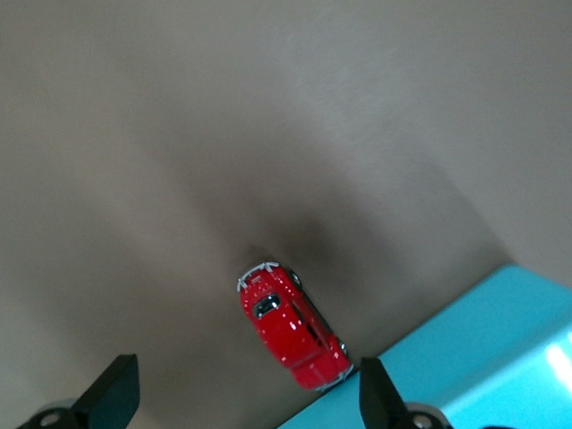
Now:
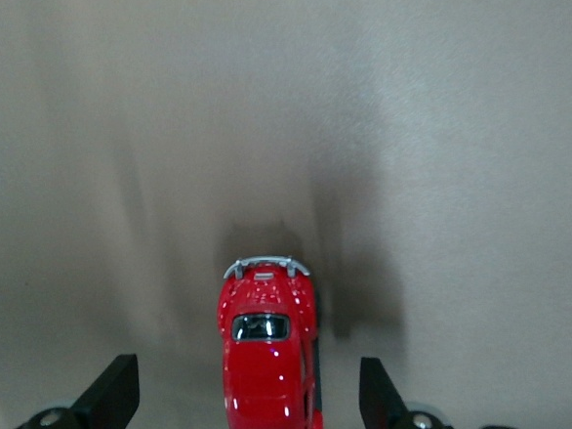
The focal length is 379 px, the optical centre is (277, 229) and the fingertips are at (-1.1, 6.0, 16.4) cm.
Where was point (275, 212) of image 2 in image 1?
[246, 243]
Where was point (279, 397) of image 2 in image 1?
[295, 334]
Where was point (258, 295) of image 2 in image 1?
[258, 290]
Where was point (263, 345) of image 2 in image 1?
[273, 313]
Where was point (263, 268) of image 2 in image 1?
[253, 275]
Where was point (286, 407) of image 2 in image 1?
[302, 338]
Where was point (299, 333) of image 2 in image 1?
[287, 297]
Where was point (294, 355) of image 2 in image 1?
[290, 309]
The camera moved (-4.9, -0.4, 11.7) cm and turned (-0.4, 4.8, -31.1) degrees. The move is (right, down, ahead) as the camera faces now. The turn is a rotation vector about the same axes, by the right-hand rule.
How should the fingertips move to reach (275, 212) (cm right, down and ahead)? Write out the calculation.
Match in image 1: (246, 243)
Lens distortion: small
With the camera's turn undone = (246, 243) rotated by (0.4, -4.8, 31.1) degrees = (213, 214)
Disparity in x = 213 − 275 = -62 px
Pixels from centre = 213 − 277 = -64 px
Depth = (focal length × move right − pixels from centre × move ahead) / disparity = (379 × (-4.9) − (-64) × 11.7) / (-62) = (-1857.1 − (-748.8)) / (-62) = -1108.3 / (-62) = 17.9 cm
Right of the camera = (x − centre x) × depth / focal length = (275 − 277) × 17.9 / 379 = -0.1 cm
Down from the camera = (y − centre y) × depth / focal length = (212 − 229) × 17.9 / 379 = -0.8 cm
From the fingertips = (right, down, depth) − fingertips = (-0.1, -0.8, 17.9) − (-1.1, 6.0, 16.4) = (1.0, -6.8, 1.5) cm
Between the fingers? no
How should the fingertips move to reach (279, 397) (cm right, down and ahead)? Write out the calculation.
Match in image 1: (295, 334)
Lens distortion: small
With the camera's turn undone = (295, 334) rotated by (0.4, -4.8, 31.1) degrees = (208, 318)
Disparity in y = 318 − 397 = -79 px
Pixels from centre = 318 − 229 = 89 px
Depth = (focal length × move down − pixels from centre × move ahead) / disparity = (379 × (-0.4) − 89 × 11.7) / (-79) = (-151.6 − 1041.3) / (-79) = -1192.9 / (-79) = 15.1 cm
Right of the camera = (x − centre x) × depth / focal length = (279 − 277) × 15.1 / 379 = 0.1 cm
Down from the camera = (y − centre y) × depth / focal length = (397 − 229) × 15.1 / 379 = 6.7 cm
From the fingertips = (right, down, depth) − fingertips = (0.1, 6.7, 15.1) − (-1.1, 6.0, 16.4) = (1.2, 0.7, -1.3) cm
Between the fingers? yes
